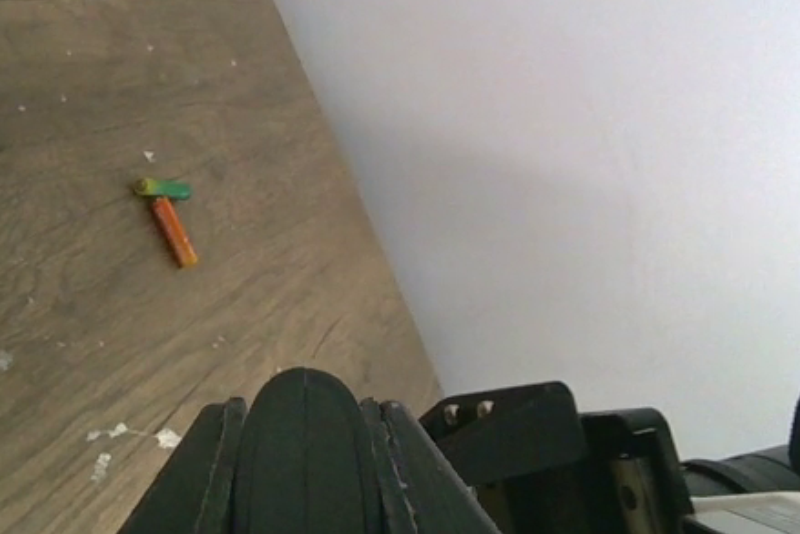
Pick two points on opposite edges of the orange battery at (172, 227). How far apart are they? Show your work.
Physical size ≈ 4.5 cm
Opposite edges: (157, 197), (191, 265)
Size in the image = √((191 − 157)² + (265 − 197)²) = 76 px
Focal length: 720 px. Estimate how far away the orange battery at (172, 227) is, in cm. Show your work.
Depth = focal length × physical size / size in the image = 720 × 4.5 / 76 = 42.6 cm
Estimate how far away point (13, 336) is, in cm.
29.9
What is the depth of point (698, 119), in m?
0.660
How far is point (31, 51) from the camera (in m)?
0.373
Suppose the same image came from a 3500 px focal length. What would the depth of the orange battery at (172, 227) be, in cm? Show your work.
Depth = focal length × physical size / size in the image = 3500 × 4.5 / 76 = 207.2 cm
